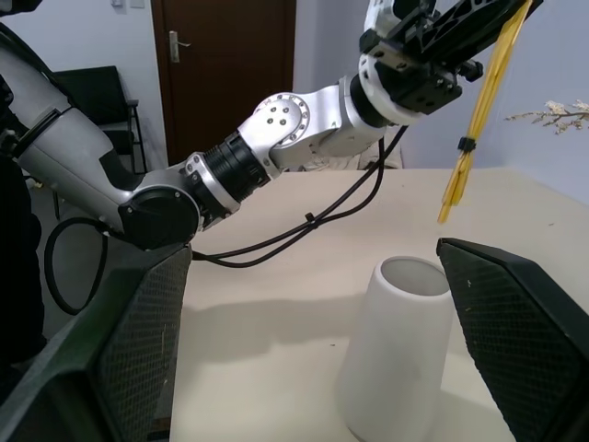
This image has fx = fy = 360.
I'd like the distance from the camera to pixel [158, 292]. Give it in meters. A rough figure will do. 0.08
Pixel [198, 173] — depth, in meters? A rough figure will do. 0.30
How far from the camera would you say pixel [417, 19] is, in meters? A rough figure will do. 0.22
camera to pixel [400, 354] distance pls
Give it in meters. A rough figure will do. 0.24
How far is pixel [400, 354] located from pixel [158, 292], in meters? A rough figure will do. 0.20
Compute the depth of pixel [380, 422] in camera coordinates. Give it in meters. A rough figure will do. 0.26
